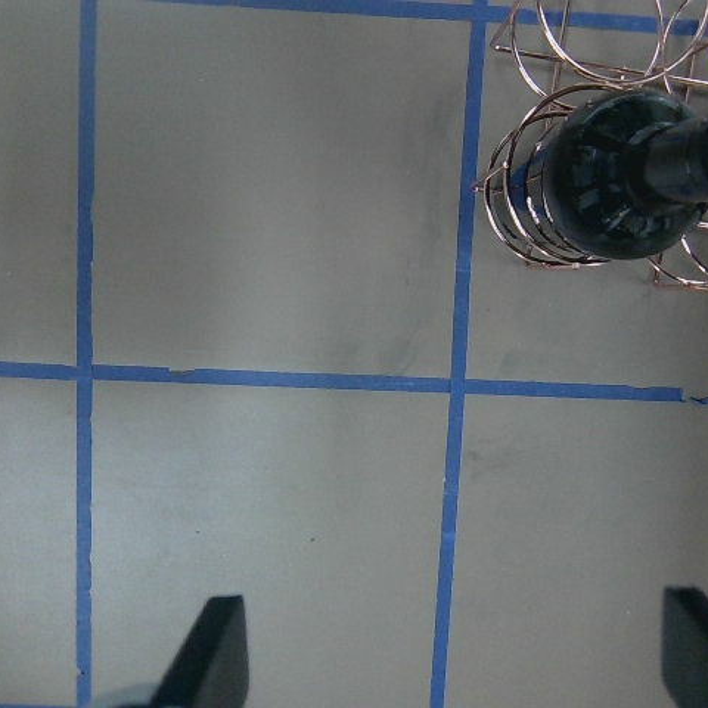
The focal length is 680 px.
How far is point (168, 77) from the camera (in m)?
0.424
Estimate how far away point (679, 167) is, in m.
0.218
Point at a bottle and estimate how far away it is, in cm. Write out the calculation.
Position in the image: (623, 177)
Edges: (618, 93), (690, 227)
Span in pixels = √((690 - 618)² + (227 - 93)²) = 152 px
True span ≈ 6.2 cm
Depth = focal length · true span / span in pixels = 680 · 6.2 / 152 = 27.7 cm
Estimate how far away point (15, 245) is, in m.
0.431
